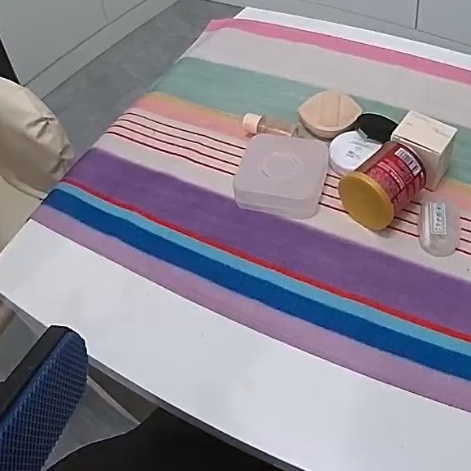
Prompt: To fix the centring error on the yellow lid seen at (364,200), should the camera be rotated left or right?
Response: Right.

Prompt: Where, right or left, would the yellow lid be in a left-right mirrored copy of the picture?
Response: Left.

